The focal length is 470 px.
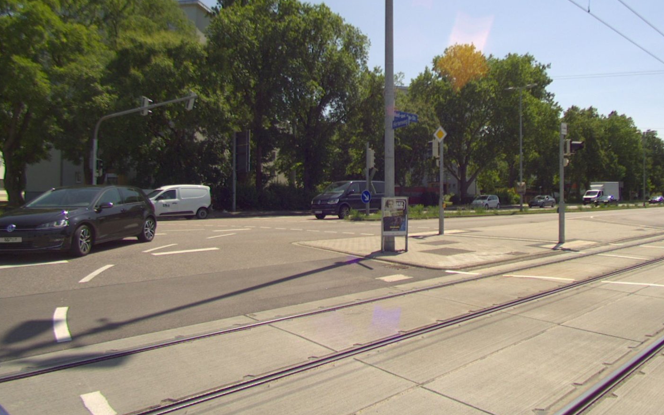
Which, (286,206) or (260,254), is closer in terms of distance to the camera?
(260,254)

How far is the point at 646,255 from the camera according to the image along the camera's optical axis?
11.0 m

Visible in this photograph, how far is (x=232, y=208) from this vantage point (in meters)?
33.6

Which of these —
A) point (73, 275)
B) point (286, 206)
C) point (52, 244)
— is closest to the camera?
point (73, 275)

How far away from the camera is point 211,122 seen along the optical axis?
2945cm

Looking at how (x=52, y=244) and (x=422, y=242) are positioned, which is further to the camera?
(x=422, y=242)

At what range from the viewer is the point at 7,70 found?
94.9 ft

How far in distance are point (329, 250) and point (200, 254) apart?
2.89 metres

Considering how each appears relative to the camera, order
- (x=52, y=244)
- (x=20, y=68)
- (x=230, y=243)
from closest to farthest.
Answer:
(x=52, y=244) → (x=230, y=243) → (x=20, y=68)

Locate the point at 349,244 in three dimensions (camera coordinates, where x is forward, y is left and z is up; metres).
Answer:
(12.33, -0.47, -0.93)

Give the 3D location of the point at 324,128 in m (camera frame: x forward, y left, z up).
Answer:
(39.20, 0.58, 6.45)

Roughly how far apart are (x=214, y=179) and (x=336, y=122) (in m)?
11.7

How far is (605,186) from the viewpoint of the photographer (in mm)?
65622

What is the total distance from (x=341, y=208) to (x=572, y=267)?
1457cm

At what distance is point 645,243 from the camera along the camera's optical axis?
13.7 metres

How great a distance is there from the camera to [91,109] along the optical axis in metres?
27.1

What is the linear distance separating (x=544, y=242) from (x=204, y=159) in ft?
84.9

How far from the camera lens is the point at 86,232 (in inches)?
401

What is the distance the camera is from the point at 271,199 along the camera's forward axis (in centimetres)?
3591

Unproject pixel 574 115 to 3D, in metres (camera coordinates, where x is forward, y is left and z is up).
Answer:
(69.14, -37.19, 13.70)

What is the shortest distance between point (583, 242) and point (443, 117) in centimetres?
4581

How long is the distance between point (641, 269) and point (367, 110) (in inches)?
1352

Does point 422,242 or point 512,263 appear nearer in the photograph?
point 512,263
